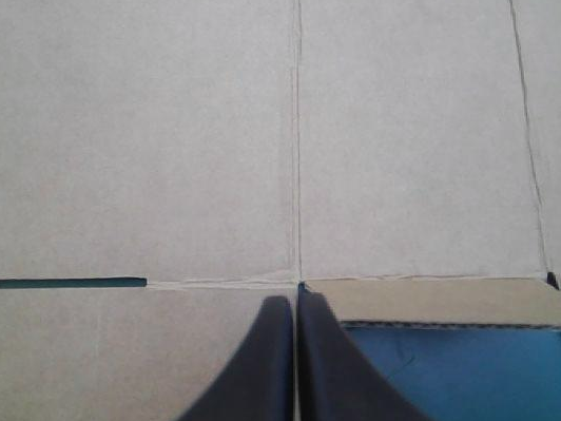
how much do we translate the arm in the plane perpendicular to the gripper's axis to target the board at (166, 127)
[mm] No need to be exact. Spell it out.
left by fifty-seven millimetres / up by sixteen millimetres
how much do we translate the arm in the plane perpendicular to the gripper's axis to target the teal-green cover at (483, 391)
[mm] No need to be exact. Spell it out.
right by seventy-five millimetres / down by seventy-two millimetres
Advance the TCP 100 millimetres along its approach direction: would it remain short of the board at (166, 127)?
yes
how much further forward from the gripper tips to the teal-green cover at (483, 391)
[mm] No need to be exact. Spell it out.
sixty-four millimetres
